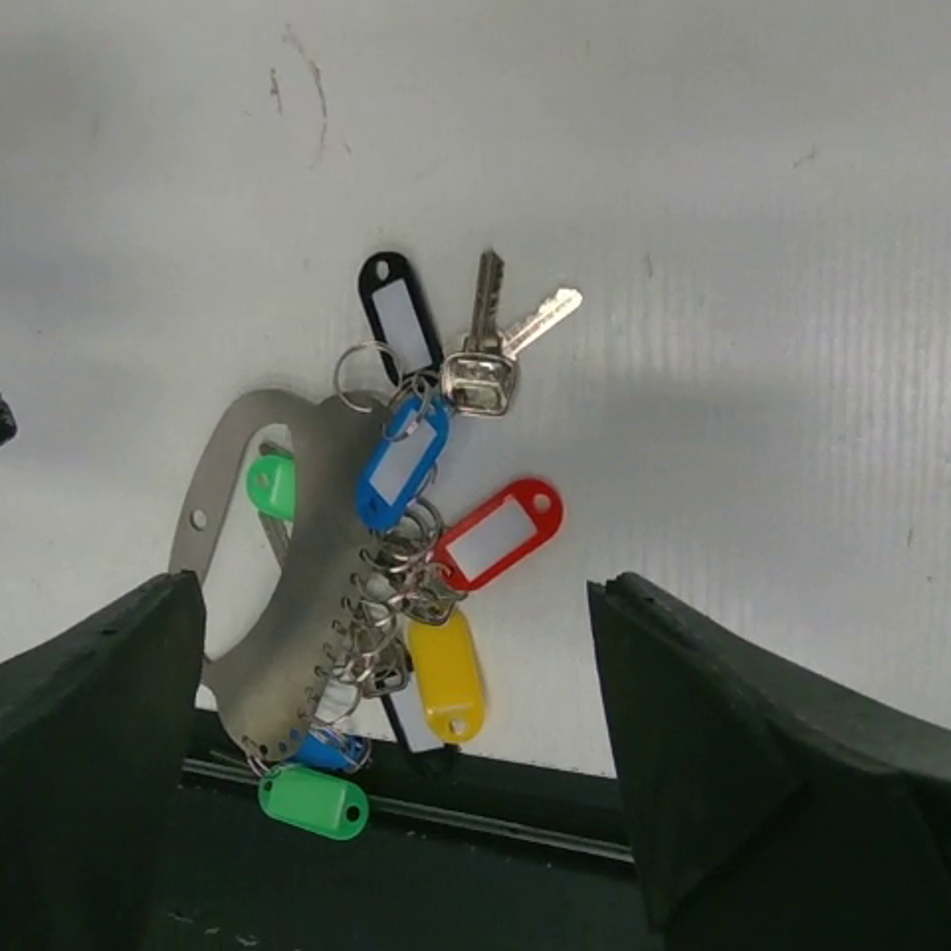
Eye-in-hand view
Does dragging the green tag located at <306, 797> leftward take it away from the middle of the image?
Yes.

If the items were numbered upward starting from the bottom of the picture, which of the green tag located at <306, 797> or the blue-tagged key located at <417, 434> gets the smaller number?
The green tag.

